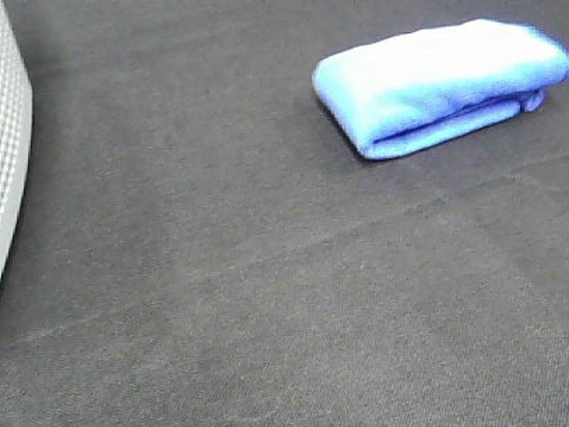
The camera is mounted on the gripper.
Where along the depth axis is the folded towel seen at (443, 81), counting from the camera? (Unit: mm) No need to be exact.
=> 528 mm
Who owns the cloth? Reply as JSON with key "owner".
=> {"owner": "can't tell from the photo"}
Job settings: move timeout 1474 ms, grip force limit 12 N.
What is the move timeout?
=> The move timeout is 1474 ms.
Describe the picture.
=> A folded blue cloth lies on a dark grey fabric surface, with part of a pale textured object at the left edge.
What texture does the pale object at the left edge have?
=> It has a fine grid of small bumps or dimples.
